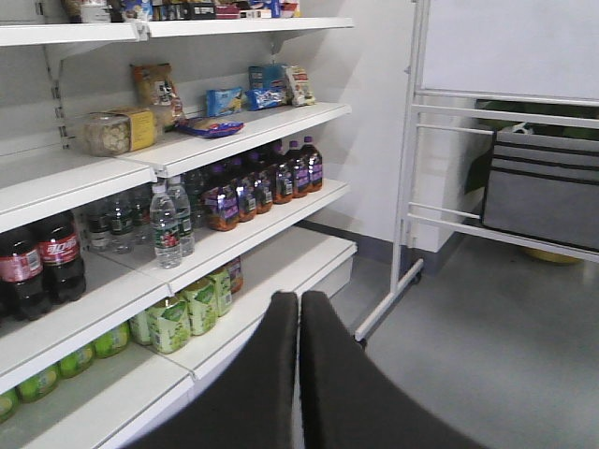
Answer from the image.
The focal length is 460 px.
distance from camera to the point at (47, 230), in mm? A rough figure will do. Tell me briefly.
991 mm from the camera.
distance from camera to the point at (19, 158), in mm? A rough figure will do. Tell me briefly.
1103 mm from the camera.
distance from camera to the point at (514, 140), in mm? A rough figure will do. Tell me briefly.
1282 mm from the camera.
distance from camera to the point at (491, 71), in mm? A rough figure will do. Tell me briefly.
1263 mm from the camera.
distance from camera to the point at (124, 296), in mm? A rough figure will do. Tell me briefly.
1084 mm from the camera.
distance from camera to the point at (108, 310), in mm? A rough figure will do. Tell me briefly.
1032 mm from the camera.
Looking at this photo, what's the depth of the point at (83, 376), in mm? A rough figure will do. Answer in a sentence.
It's 1189 mm away.
